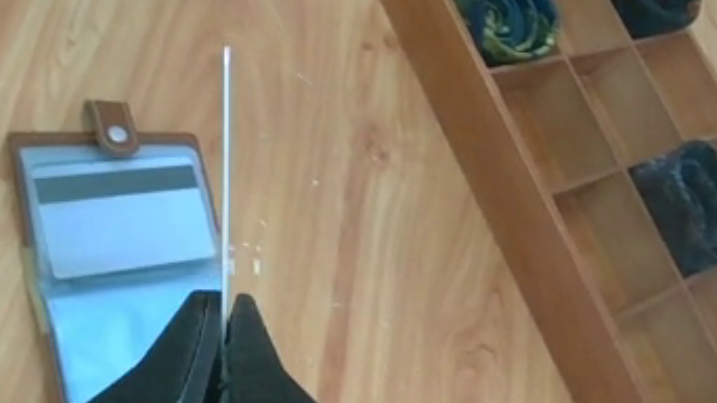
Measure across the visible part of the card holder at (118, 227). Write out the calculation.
True size ≈ 9.8 cm
Opposite edges: (25, 268), (216, 227)
Size in the image = √((216 - 25)² + (268 - 227)²) = 195 px
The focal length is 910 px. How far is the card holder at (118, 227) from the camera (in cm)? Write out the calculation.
Depth = focal length · true size / size in the image = 910 · 9.8 / 195 = 45.7 cm
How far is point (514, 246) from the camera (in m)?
0.563
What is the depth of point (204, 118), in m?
0.498
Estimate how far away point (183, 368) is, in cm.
10.9
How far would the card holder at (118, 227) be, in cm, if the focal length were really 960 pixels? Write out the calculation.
Depth = focal length · true size / size in the image = 960 · 9.8 / 195 = 48.2 cm
